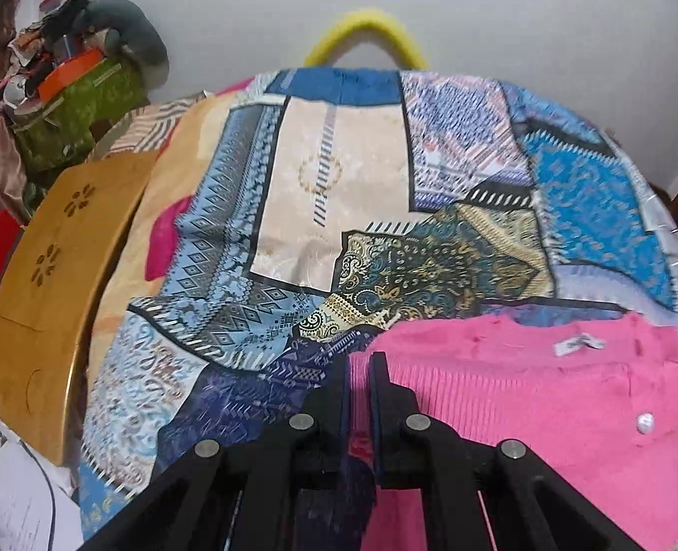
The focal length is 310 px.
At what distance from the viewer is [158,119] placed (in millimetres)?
564

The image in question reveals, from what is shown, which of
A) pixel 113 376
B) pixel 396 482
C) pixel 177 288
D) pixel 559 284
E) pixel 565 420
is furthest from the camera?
pixel 177 288

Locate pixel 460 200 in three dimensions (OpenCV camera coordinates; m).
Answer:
(0.128, -0.081, 0.302)

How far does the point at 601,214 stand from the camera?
29.5 centimetres

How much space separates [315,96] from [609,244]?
17.37 inches

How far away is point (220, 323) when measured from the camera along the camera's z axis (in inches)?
10.25

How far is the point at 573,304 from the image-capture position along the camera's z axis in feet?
0.679

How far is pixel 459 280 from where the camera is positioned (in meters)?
0.245

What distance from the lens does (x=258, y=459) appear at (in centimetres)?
6.3

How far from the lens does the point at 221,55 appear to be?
95.9cm

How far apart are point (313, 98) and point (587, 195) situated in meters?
0.422

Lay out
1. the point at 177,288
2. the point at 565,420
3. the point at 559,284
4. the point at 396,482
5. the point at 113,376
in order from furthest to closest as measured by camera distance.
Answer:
the point at 177,288 > the point at 559,284 > the point at 113,376 > the point at 565,420 > the point at 396,482

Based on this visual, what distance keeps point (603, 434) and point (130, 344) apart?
0.350 m

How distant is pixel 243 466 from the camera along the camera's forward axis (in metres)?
0.065

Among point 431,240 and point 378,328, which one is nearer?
point 378,328

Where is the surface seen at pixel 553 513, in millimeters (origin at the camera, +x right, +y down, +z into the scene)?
(48, 55, 41)

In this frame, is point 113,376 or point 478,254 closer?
point 113,376

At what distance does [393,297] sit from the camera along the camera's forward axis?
24.4 cm

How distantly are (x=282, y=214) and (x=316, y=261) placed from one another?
0.064 meters

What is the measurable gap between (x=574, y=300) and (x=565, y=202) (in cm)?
15.3

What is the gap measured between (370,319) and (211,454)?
15.8 centimetres

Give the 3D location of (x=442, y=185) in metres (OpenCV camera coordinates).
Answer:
(0.119, -0.106, 0.334)

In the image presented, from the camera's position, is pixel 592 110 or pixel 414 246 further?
pixel 592 110
